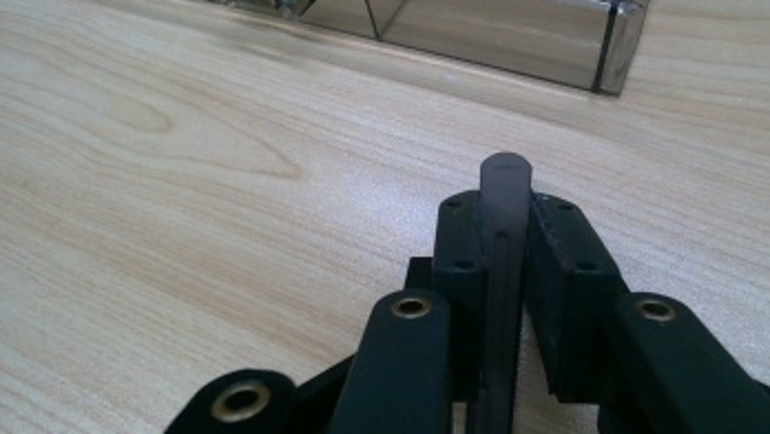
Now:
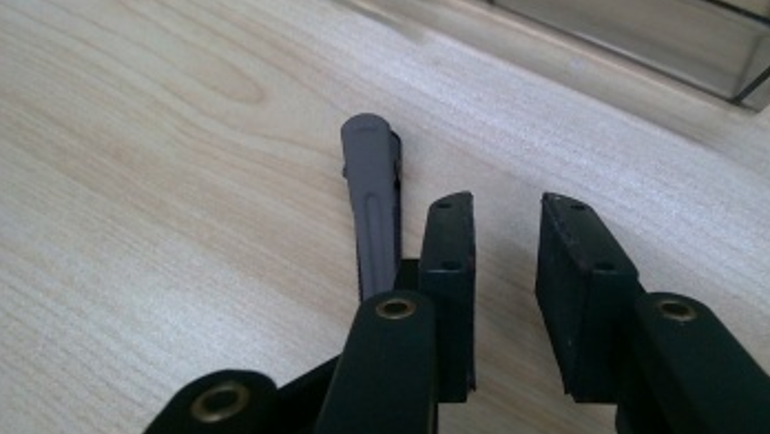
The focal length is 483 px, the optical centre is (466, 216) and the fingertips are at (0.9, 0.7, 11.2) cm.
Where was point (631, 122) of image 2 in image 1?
[504, 115]
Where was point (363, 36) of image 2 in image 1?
[266, 74]
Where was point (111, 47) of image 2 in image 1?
[41, 101]
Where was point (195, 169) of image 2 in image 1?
[95, 189]
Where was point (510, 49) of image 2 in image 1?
[394, 71]
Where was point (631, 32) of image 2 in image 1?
[500, 48]
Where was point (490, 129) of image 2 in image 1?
[382, 135]
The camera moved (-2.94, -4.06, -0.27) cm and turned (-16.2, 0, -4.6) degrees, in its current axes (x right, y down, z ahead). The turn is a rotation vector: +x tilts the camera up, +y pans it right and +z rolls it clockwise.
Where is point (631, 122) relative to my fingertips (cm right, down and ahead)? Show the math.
Same point in image 1: (504, 115)
Lens distortion: small
Without the rotation = (504, 115) rotated by (16.2, 0, 4.6) degrees = (523, -37)
Parallax in y = -37 - 122 = -159 px
Pixels from centre = -37 - 216 = -253 px
Depth = (focal length * move down - pixels from centre * move ahead) / parallax = (483 * (-4.06) - (-253) * (-0.27)) / (-159) = (-1960.98 - 68.31) / (-159) = -2029.29 / (-159) = 12.8 cm
Right of the camera = (x - centre x) * depth / focal length = (631 - 466) * 12.8 / 483 = 4.4 cm
Down from the camera = (y - centre y) * depth / focal length = (122 - 216) * 12.8 / 483 = -2.5 cm
Offset = (right, down, depth) - fingertips = (4.4, -2.5, 12.8) - (0.9, 0.7, 11.2) = (3.5, -3.2, 1.6) cm
Would the fingertips close on that exact spot? no
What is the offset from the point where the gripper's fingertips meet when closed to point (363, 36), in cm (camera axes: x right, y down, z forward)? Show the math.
Same point in image 1: (266, 74)
Lens distortion: small
Without the rotation = (266, 74) rotated by (16.2, 0, 4.6) degrees = (257, -112)
Parallax in y = -112 - 36 = -148 px
Pixels from centre = -112 - 216 = -328 px
Depth = (focal length * move down - pixels from centre * move ahead) / parallax = (483 * (-4.06) - (-328) * (-0.27)) / (-148) = (-1960.98 - 88.56) / (-148) = -2049.54 / (-148) = 13.8 cm
Right of the camera = (x - centre x) * depth / focal length = (363 - 466) * 13.8 / 483 = -2.9 cm
Down from the camera = (y - centre y) * depth / focal length = (36 - 216) * 13.8 / 483 = -5.1 cm
Offset = (right, down, depth) - fingertips = (-2.9, -5.1, 13.8) - (0.9, 0.7, 11.2) = (-3.8, -5.8, 2.6) cm
Would the fingertips close on that exact spot? no
